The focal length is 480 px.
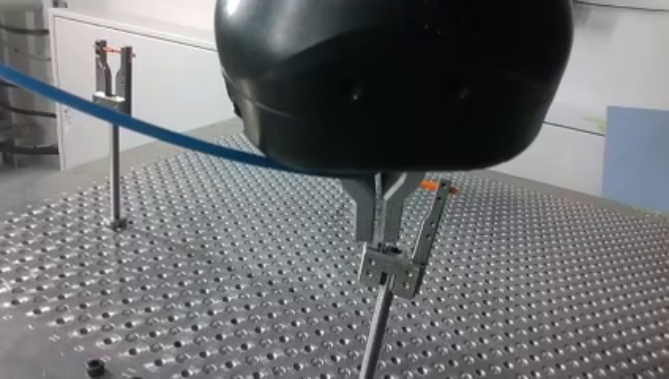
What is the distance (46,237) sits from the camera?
421mm

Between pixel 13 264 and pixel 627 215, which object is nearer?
pixel 13 264

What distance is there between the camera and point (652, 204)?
972mm

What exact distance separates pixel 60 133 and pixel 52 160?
1.430ft

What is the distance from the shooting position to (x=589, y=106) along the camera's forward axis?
132.2 cm

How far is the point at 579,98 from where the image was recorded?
1.325 meters

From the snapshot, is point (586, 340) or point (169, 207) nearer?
point (586, 340)

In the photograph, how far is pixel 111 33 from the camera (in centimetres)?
153.4

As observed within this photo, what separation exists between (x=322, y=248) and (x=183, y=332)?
0.579 ft

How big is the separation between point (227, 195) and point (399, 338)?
0.284 metres

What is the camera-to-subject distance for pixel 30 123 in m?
2.031

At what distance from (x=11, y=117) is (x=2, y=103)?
73 mm

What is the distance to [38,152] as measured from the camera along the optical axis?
2035 mm

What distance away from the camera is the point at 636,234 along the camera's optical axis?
2.189ft

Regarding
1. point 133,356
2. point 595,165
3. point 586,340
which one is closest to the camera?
point 133,356

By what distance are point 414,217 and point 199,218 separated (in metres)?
0.256

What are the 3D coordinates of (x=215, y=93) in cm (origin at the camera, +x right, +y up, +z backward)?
(-38.7, 34.3, -149.2)

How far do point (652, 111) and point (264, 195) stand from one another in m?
1.013

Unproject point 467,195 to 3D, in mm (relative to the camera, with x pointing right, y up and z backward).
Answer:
(186, 14, -699)

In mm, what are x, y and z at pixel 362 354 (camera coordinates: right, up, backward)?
(16, -110, -351)

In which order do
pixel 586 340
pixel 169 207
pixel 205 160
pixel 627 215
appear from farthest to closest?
pixel 627 215 → pixel 205 160 → pixel 169 207 → pixel 586 340

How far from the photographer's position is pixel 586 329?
1.416 ft

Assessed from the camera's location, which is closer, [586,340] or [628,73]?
[586,340]
